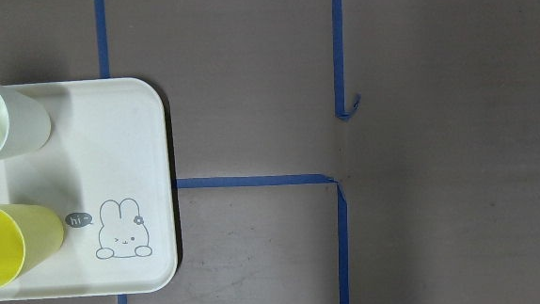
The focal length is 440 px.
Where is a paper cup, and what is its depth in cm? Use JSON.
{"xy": [23, 117], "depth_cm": 40.0}
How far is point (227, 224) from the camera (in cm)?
46.4
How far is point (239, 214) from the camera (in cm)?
46.3
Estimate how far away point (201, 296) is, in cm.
47.2
